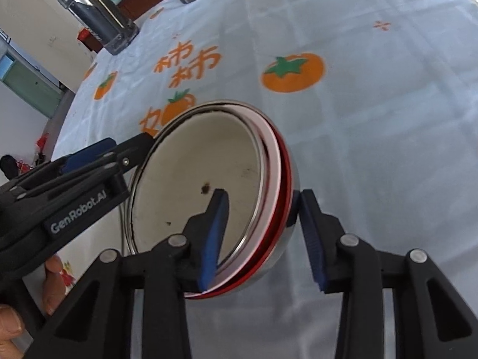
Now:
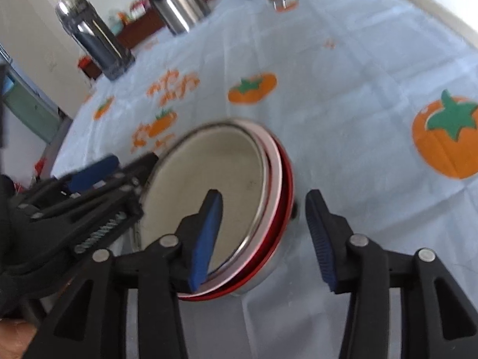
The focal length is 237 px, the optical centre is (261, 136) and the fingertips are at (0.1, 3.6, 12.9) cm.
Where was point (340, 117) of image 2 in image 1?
[409, 121]
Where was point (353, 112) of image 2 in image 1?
[423, 116]
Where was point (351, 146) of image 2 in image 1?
[424, 160]
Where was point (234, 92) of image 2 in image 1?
[269, 74]
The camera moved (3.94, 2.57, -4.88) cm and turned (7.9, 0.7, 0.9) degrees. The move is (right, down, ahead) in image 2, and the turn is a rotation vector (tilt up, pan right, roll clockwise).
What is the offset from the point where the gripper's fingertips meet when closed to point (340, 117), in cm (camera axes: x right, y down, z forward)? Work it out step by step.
Same point in image 1: (409, 121)
Lens distortion: too large to triangulate
Estimated depth ~ 20.6 cm
Right of the camera ~ 7.1 cm
Down from the camera ~ -1.8 cm
From the fingertips = (right, down, depth) - fingertips = (7.1, -1.8, 20.6) - (0.1, 3.6, 12.9) = (7.0, -5.4, 7.7) cm
If I closed now, would that point be between the fingertips? no
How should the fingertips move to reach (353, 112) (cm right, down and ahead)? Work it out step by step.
Same point in image 1: (423, 116)
Lens distortion: too large to triangulate
Estimated depth ~ 20.2 cm
Right of the camera ~ 8.3 cm
Down from the camera ~ -2.2 cm
From the fingertips = (right, down, depth) - fingertips = (8.3, -2.2, 20.2) - (0.1, 3.6, 12.9) = (8.2, -5.8, 7.3) cm
If I closed now, would that point be between the fingertips? no
